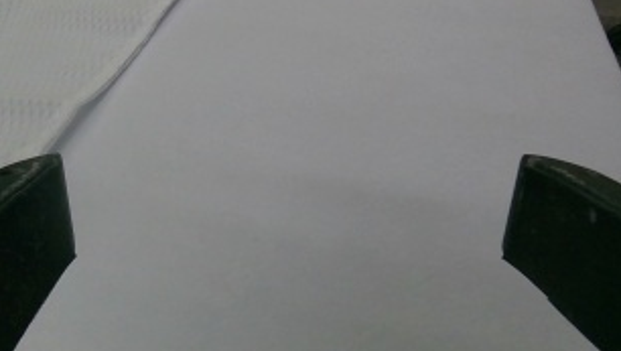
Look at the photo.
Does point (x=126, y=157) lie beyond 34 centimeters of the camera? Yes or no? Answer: no
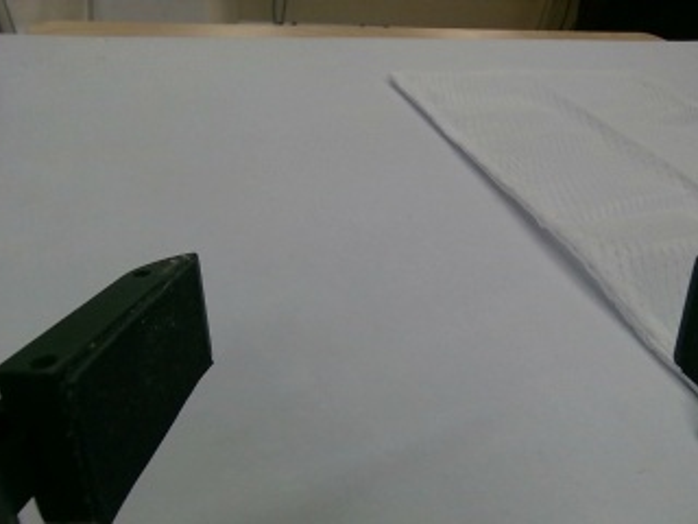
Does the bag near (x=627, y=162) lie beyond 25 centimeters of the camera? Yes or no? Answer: yes
